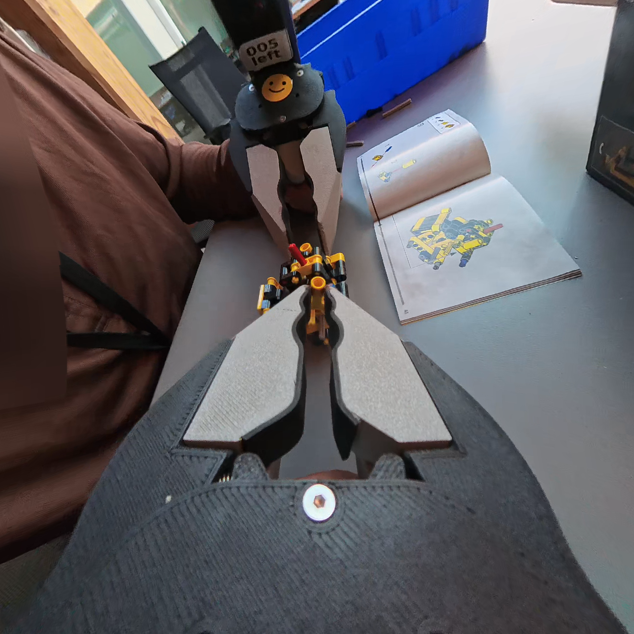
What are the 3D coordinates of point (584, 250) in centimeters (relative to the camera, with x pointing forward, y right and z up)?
(15.8, 15.5, 3.9)

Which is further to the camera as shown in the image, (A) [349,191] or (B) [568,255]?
(A) [349,191]

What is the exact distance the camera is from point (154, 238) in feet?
1.06

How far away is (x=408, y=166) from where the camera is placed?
0.799ft

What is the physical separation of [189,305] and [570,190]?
36.6 cm

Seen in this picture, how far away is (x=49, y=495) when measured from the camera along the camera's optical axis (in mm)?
224

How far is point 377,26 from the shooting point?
0.33m

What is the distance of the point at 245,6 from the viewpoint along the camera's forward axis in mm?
166

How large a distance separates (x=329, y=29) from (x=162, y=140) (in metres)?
0.36

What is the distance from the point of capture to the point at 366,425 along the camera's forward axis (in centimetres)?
6.8

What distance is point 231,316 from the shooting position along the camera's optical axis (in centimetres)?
28.0

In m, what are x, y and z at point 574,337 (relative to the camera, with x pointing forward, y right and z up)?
(0.137, 0.129, -0.011)

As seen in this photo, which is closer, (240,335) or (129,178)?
(240,335)

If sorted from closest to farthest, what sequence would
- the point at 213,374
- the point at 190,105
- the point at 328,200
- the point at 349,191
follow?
the point at 213,374, the point at 328,200, the point at 349,191, the point at 190,105

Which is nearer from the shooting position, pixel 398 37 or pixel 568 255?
pixel 568 255

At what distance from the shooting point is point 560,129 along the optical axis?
0.22 m

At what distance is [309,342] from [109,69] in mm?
1163

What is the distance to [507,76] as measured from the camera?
0.29 meters

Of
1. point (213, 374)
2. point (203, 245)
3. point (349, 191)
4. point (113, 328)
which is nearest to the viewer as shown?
point (213, 374)

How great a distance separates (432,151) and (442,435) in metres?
0.25

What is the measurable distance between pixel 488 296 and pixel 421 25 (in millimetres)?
390

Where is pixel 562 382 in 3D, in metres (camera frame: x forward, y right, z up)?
(0.130, 0.116, -0.031)

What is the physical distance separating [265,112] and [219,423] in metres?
0.24
